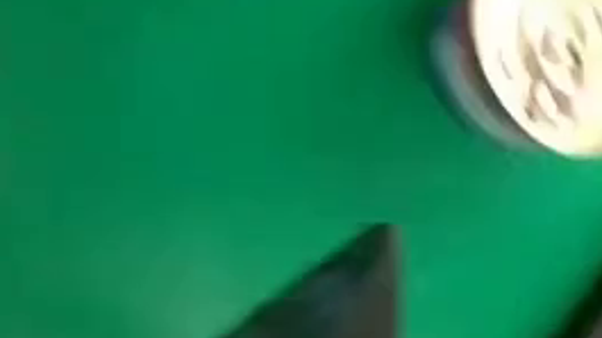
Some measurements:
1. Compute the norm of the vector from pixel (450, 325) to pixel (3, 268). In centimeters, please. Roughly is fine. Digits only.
15
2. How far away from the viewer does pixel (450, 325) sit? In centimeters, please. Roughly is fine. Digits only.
28
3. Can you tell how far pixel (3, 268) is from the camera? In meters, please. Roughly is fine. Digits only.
0.24
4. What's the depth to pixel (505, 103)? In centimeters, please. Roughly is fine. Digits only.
24
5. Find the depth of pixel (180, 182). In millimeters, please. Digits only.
254
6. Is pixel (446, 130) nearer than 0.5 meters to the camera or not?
yes
